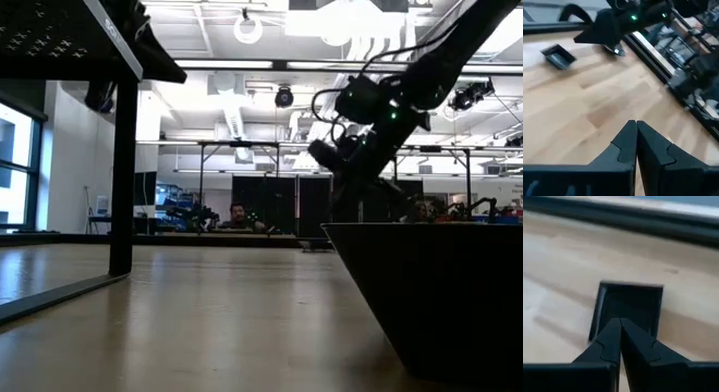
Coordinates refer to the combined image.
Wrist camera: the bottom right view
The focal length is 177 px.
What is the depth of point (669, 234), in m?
0.182
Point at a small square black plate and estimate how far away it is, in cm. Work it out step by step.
Position in the image: (630, 302)
Opposite edges: (594, 310), (659, 316)
Size in pixels = sqrt((659 - 594)**2 + (316 - 310)**2) = 65 px
True size ~ 6.4 cm
Distance = focal length * true size / size in pixels = 177 * 6.4 / 65 = 17.4 cm
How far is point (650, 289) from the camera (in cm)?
16.9
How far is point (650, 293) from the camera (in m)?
0.168
